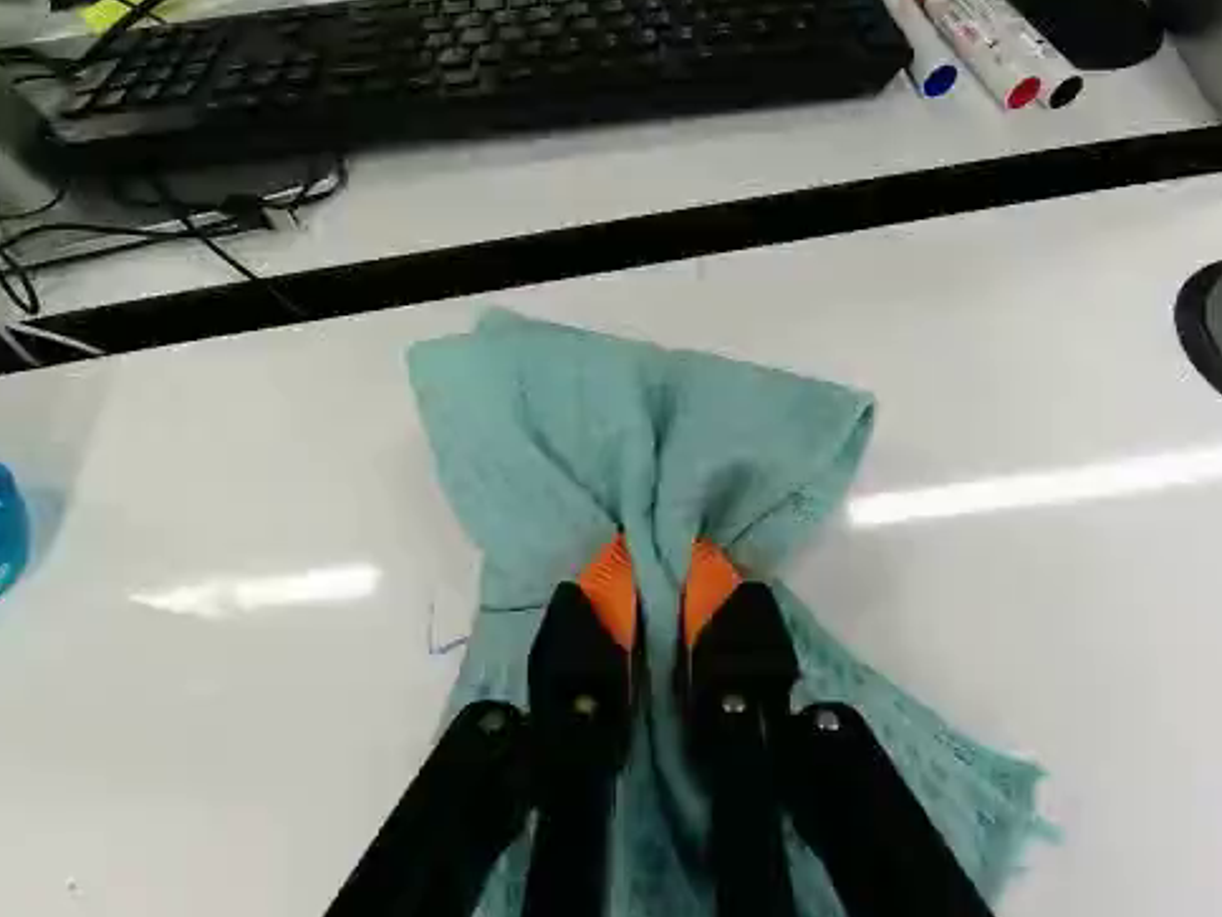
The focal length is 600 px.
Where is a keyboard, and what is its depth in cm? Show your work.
Location: (773, 31)
Opposite edges: (72, 103), (890, 19)
Span in the image = √((890 − 72)² + (103 − 19)²) = 822 px
Actual span ≈ 42.0 cm
Depth = focal length × actual span ÷ span in the image = 600 × 42.0 ÷ 822 = 30.7 cm
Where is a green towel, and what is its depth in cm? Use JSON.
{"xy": [571, 435], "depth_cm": 18.1}
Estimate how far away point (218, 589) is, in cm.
22.3
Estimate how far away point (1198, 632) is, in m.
0.193
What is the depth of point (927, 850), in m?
0.098
